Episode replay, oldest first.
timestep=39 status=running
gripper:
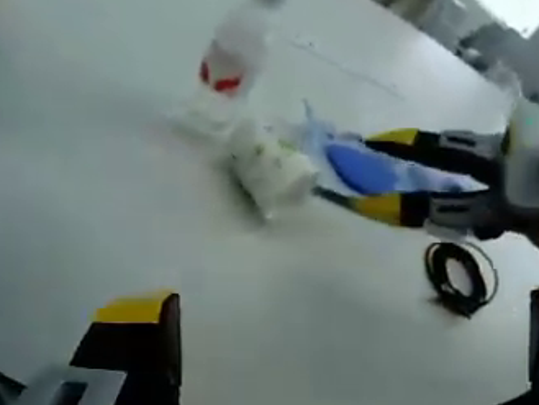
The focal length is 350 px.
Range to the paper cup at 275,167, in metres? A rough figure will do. 0.31 m.
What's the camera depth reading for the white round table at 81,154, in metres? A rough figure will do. 0.28 m.
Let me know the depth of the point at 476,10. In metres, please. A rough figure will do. 2.91 m.
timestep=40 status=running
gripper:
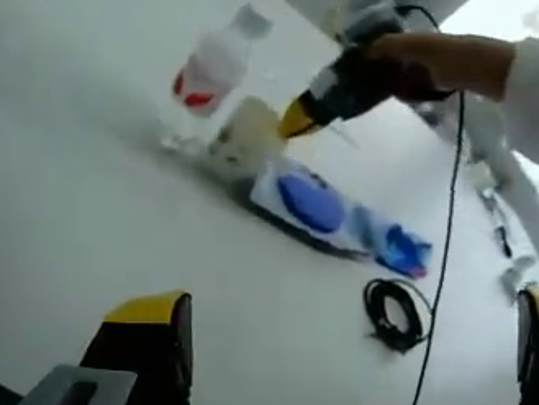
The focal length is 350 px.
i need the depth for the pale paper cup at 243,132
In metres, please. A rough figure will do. 0.36 m.
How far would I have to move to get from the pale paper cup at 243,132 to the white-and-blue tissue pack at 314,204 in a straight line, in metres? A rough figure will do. 0.16 m.
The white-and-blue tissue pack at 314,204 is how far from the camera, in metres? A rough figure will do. 0.47 m.
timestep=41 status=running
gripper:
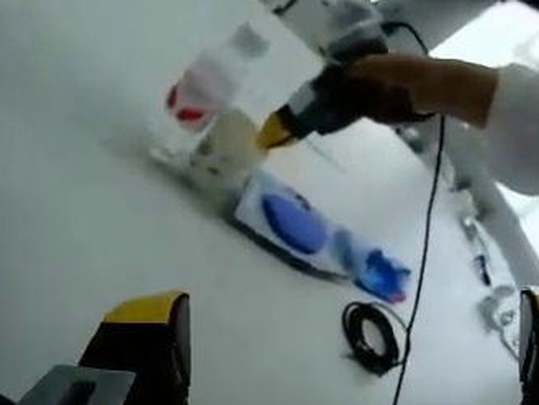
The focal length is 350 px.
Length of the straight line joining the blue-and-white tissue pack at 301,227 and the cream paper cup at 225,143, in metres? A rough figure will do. 0.18 m.
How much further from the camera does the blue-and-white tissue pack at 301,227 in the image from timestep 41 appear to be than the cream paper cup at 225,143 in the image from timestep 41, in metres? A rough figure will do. 0.13 m.
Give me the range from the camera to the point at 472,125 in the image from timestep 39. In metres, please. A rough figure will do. 0.76 m.
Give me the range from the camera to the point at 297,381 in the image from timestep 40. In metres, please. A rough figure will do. 0.30 m.
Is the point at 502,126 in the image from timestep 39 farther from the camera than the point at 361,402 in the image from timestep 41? Yes.
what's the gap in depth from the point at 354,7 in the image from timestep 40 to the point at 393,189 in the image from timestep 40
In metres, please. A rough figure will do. 0.39 m.
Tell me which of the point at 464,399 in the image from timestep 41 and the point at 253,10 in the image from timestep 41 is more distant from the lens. The point at 253,10 in the image from timestep 41.
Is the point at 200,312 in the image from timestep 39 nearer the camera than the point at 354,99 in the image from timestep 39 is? Yes.
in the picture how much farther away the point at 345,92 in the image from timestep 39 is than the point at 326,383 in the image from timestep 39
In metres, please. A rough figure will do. 0.28 m.
